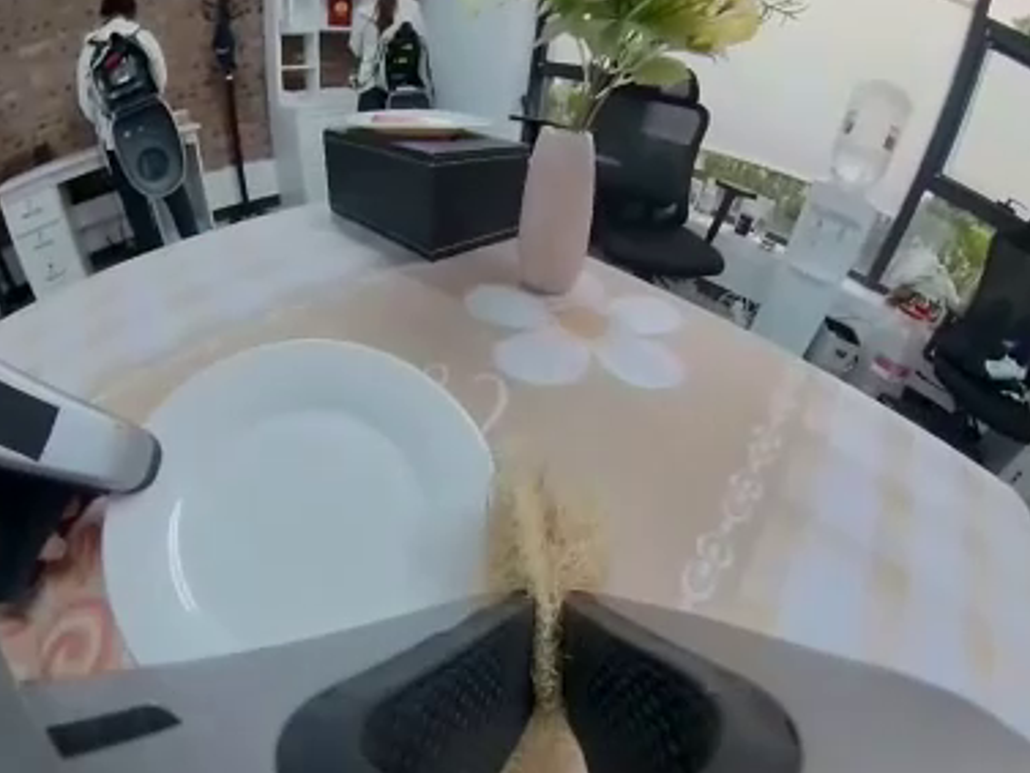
[INFO] closer one (the plate at pixel <312, 498>, the pale vase at pixel <561, 165>): plate
[INFO] required jaw opening for the pale vase at pixel <561, 165> (cm): 5
[INFO] length estimate for the pale vase at pixel <561, 165> (cm): 13
